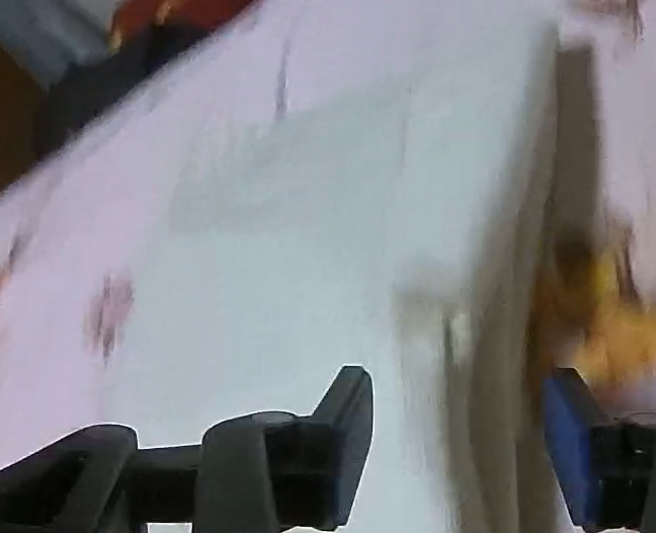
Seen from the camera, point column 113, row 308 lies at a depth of 42.2 centimetres.
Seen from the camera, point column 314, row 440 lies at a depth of 10.0 centimetres.
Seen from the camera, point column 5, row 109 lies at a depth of 229.7 centimetres.
